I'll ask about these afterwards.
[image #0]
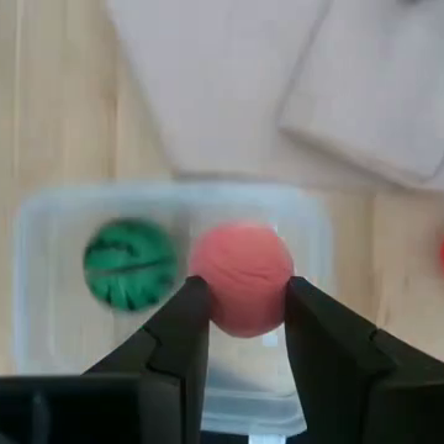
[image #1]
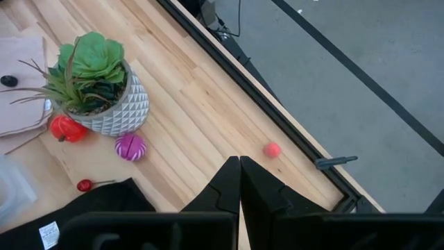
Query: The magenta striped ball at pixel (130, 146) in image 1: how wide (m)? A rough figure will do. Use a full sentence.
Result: The magenta striped ball at pixel (130, 146) in image 1 has a width of 0.05 metres.
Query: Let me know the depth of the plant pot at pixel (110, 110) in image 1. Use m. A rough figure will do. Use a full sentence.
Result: The plant pot at pixel (110, 110) in image 1 has a depth from the camera of 0.35 metres.
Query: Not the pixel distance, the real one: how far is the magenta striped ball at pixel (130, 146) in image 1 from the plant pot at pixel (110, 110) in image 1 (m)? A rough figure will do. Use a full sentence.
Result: From the magenta striped ball at pixel (130, 146) in image 1 to the plant pot at pixel (110, 110) in image 1 it is 0.09 metres.
